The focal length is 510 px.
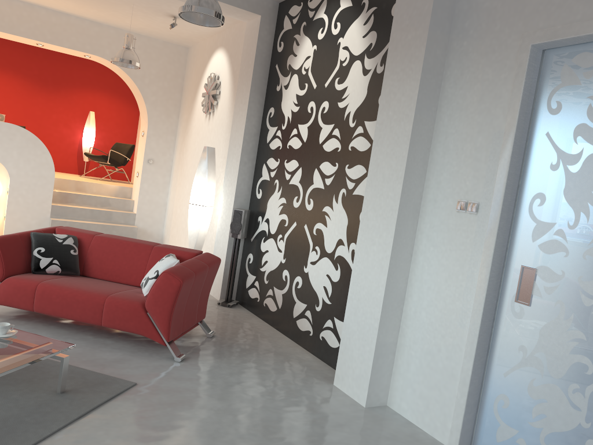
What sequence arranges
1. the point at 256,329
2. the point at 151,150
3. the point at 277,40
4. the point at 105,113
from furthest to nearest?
the point at 105,113
the point at 151,150
the point at 277,40
the point at 256,329

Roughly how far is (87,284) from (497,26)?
11.8 ft

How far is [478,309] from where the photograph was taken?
10.1ft

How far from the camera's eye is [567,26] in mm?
2770

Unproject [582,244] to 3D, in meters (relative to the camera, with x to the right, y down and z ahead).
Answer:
(1.50, 0.12, 2.70)

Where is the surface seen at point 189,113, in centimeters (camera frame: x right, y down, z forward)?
(-174, -177, 834)

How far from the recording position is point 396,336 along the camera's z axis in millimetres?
3676

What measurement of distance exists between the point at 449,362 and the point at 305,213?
2.13 metres

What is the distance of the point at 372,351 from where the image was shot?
3.60 metres

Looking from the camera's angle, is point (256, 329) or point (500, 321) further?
point (256, 329)

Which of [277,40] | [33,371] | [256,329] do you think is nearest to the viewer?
[33,371]

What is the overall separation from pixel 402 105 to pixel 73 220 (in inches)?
245

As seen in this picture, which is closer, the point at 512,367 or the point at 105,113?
the point at 512,367

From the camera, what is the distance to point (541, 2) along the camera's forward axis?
2.95 metres

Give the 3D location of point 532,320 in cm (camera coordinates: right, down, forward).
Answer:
(133, 55, 290)

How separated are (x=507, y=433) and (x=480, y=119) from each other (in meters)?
1.89

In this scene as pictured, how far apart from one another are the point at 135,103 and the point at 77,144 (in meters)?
1.51

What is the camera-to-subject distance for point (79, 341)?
4035 mm

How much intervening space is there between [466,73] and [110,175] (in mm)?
9406

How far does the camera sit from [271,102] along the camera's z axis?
5805 millimetres

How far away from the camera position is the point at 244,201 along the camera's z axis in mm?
6004

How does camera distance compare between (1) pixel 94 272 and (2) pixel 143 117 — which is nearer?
(1) pixel 94 272

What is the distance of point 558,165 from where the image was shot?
2.86 m
